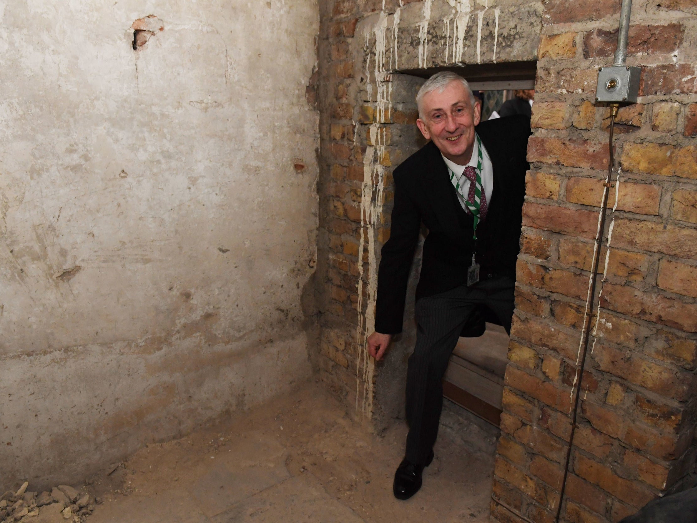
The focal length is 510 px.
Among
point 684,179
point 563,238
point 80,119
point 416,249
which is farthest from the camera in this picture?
point 416,249

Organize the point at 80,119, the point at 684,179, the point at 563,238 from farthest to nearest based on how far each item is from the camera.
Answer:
the point at 80,119, the point at 563,238, the point at 684,179

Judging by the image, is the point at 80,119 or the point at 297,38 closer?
the point at 80,119

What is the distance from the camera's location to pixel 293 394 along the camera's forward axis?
2928mm

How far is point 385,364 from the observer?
2584 millimetres

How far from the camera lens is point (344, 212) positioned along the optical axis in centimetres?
260

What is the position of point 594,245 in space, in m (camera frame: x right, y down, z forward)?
(0.75, -0.05, 1.54)

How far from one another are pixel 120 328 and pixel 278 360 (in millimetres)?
884

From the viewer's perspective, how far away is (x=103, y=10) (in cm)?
197

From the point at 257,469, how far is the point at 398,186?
4.79 ft

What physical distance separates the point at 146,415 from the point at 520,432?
5.49ft

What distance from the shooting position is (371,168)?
7.89 ft

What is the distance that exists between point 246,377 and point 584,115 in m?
2.04

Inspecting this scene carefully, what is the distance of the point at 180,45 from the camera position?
2.17 metres

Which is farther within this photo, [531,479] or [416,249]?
[416,249]

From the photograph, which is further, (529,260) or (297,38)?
(297,38)

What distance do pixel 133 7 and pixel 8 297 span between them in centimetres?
123

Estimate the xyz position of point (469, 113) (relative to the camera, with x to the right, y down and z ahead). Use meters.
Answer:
(0.47, -0.57, 1.97)

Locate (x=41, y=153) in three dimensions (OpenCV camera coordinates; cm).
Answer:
(-115, -40, 194)

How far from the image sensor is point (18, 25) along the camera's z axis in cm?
182

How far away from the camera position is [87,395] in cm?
221

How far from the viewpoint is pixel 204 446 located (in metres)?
2.52

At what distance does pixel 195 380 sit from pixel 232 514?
0.68 meters
